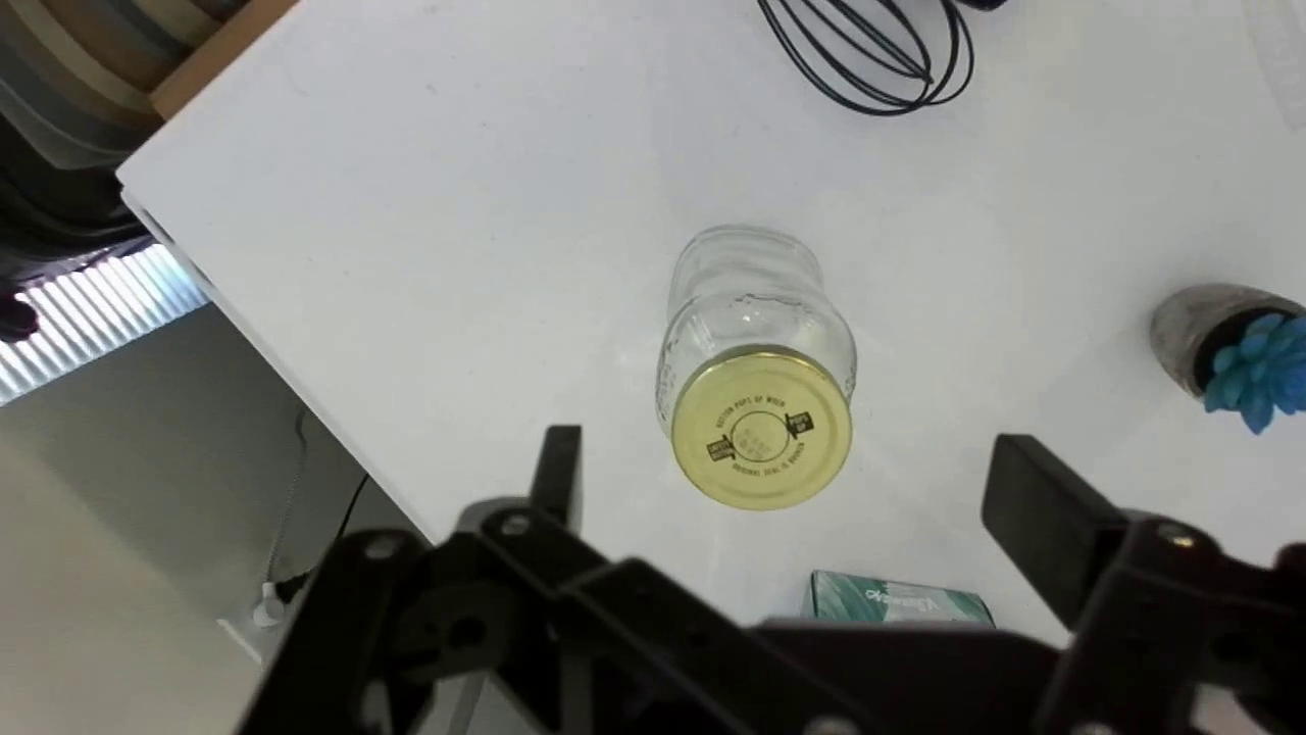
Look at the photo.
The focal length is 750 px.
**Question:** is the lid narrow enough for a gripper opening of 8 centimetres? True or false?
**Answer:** True

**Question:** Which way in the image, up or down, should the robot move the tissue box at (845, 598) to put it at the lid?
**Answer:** up

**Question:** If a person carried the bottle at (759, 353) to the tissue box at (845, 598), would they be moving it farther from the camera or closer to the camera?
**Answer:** farther

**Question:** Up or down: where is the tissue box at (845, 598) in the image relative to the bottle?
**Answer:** down

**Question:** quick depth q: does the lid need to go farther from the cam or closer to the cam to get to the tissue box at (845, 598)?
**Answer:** farther

